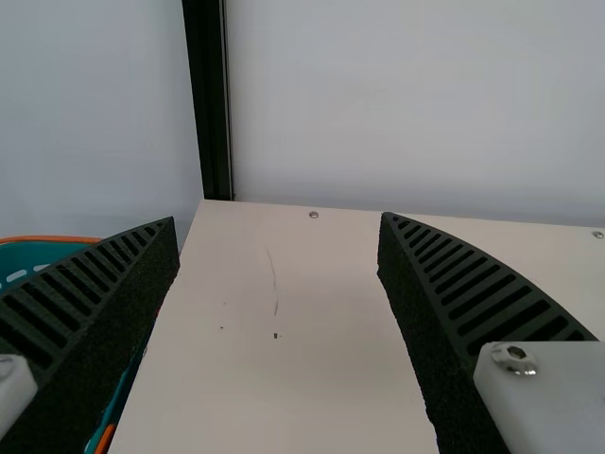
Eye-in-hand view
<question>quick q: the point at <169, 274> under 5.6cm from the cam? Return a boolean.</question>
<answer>false</answer>
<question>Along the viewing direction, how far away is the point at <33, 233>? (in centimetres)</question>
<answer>66.6</answer>
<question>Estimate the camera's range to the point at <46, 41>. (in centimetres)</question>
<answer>45.1</answer>
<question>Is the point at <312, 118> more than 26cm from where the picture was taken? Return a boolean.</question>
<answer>true</answer>
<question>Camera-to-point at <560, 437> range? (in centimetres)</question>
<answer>5.5</answer>
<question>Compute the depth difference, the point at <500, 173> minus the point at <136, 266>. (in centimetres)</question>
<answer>46.2</answer>
